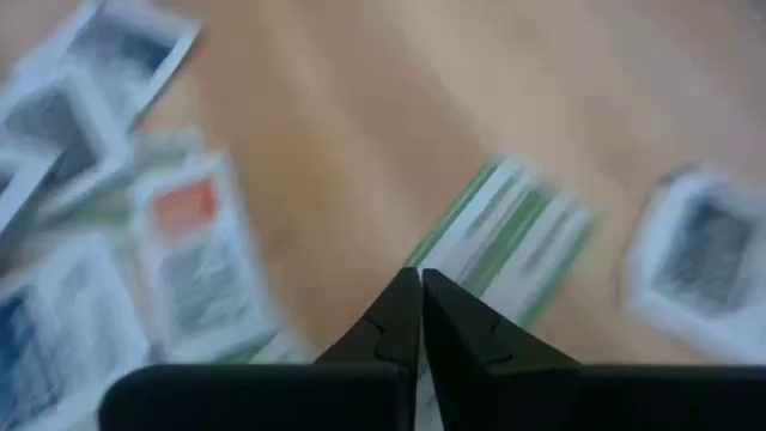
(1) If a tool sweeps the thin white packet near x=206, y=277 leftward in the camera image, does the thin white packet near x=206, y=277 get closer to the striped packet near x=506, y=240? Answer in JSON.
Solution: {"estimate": "no"}
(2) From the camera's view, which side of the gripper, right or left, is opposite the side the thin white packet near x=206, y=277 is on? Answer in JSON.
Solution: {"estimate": "right"}
